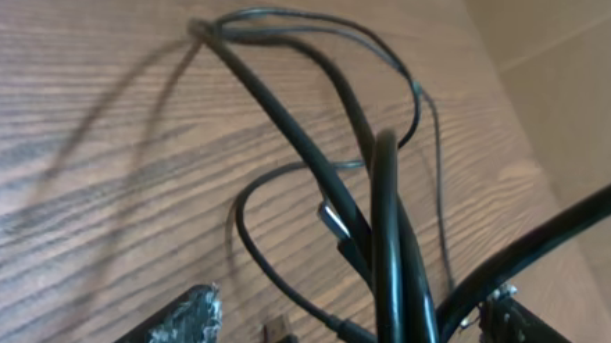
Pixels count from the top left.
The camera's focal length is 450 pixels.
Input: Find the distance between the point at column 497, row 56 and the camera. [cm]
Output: 78.5 cm.
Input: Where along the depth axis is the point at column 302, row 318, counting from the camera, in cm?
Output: Roughly 26.4 cm.
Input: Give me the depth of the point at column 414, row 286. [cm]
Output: 7.8 cm or so.
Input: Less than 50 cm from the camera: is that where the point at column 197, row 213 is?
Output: yes
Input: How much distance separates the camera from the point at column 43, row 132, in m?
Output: About 0.205 m.
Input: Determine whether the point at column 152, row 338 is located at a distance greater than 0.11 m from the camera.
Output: no
